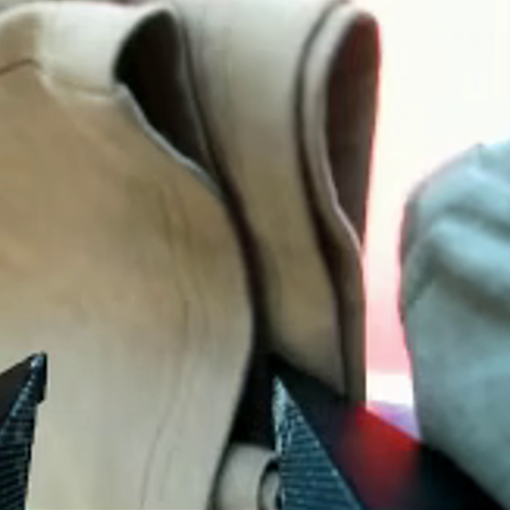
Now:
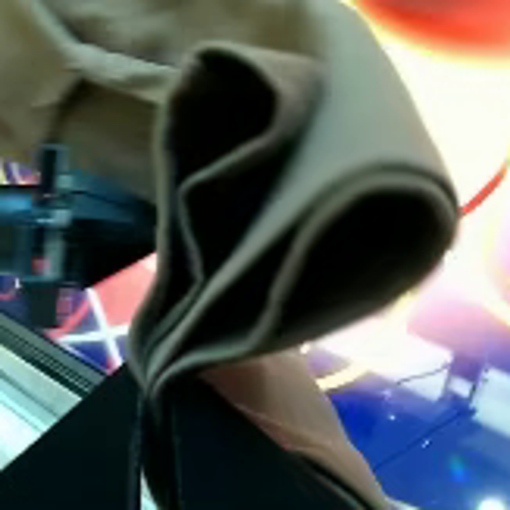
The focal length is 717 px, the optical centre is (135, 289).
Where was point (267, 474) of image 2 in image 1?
on the gripper
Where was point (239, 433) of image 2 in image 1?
on the gripper
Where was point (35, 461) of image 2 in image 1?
on the gripper
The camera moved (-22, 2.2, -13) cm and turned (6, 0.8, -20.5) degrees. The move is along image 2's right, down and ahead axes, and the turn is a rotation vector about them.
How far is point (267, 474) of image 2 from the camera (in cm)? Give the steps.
In image 1: it moves with the camera, so can't triangulate
Depth ≈ 10.6 cm
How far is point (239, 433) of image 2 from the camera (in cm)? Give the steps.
In image 1: it moves with the camera, so can't triangulate
Depth ≈ 12.1 cm
